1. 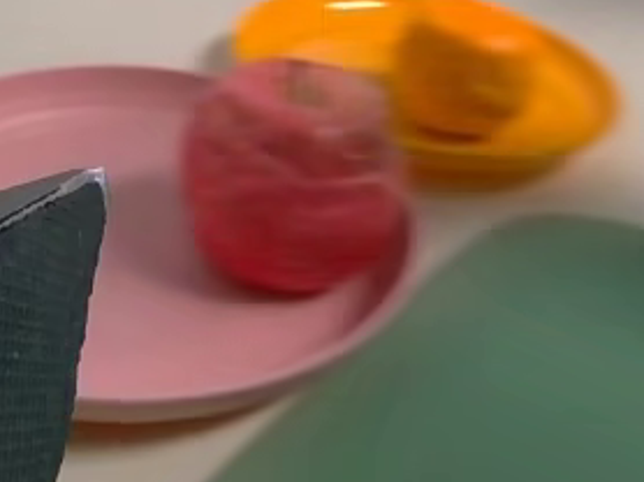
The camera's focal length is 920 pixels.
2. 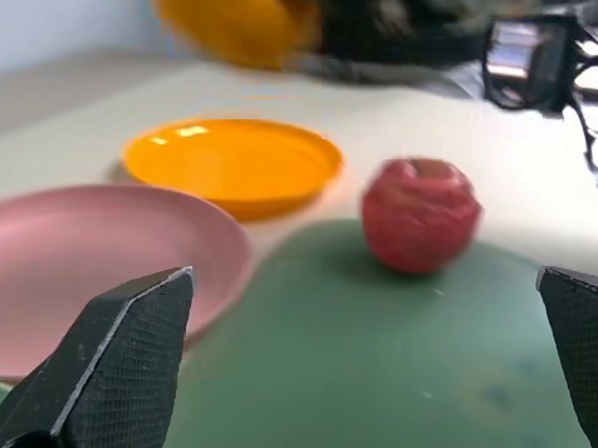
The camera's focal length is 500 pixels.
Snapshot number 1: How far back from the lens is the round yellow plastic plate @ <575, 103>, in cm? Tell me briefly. Approximately 45.8 cm.
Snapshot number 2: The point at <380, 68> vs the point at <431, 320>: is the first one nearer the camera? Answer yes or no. no
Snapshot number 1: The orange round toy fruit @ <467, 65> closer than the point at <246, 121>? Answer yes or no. no
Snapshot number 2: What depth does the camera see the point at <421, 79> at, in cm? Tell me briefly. About 84.6 cm.
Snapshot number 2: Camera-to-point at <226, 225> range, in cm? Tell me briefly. 33.9 cm.
